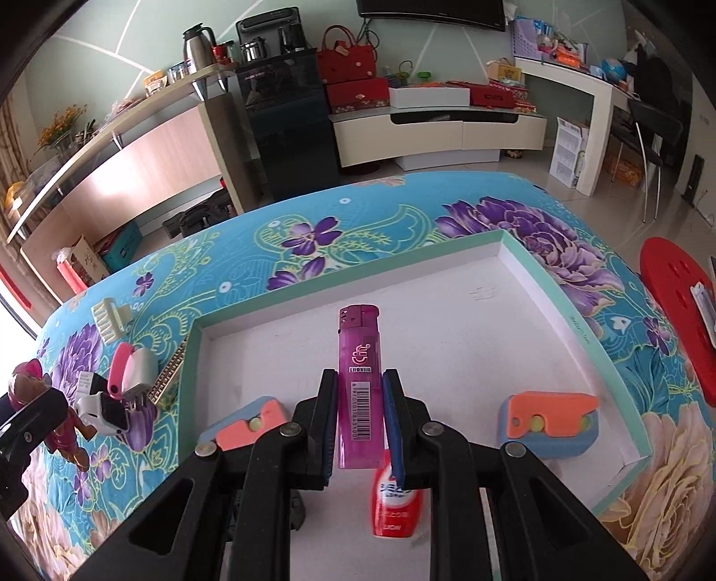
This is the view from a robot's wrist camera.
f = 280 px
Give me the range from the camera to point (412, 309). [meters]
0.214 m
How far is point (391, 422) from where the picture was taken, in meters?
0.085 m
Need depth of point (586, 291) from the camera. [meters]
0.192 m
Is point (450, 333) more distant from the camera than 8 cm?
yes
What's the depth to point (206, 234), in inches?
13.2 in
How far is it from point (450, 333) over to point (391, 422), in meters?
0.126 m
